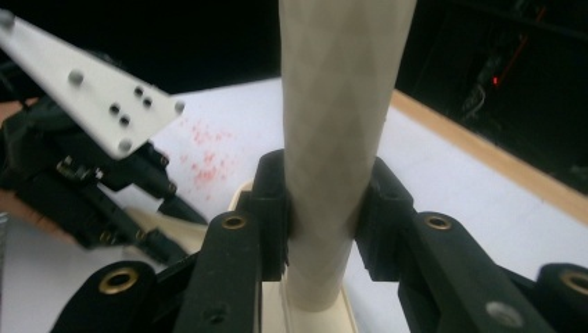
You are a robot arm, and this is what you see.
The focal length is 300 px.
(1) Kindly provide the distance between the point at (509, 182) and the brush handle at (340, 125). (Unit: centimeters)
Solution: 40.2
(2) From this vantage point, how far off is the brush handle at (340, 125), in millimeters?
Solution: 66
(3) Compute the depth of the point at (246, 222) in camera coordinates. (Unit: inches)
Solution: 2.8
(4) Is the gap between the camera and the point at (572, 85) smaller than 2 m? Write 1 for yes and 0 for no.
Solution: 1
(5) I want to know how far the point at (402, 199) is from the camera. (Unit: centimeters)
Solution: 7.6
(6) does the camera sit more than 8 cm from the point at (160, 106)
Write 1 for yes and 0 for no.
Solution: 1
